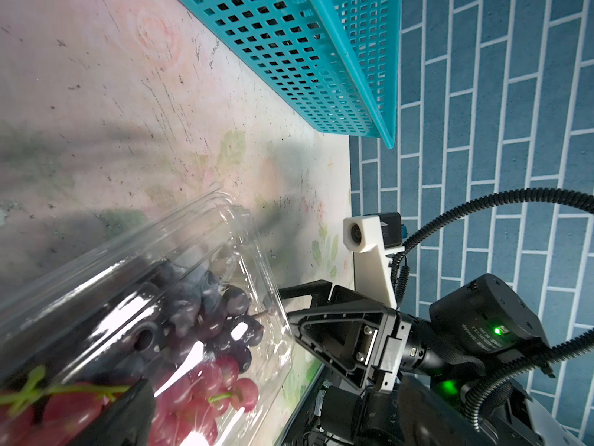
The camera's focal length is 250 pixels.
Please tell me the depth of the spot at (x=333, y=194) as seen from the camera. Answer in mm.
471 millimeters.

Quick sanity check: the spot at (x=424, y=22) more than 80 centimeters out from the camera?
Nope.

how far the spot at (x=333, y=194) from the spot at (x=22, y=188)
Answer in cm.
41.4 centimeters.

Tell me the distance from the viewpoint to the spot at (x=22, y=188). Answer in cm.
10.6 centimeters.

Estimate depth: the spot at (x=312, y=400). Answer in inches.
14.5 inches.

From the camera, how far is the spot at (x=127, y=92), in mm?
149 millimeters.

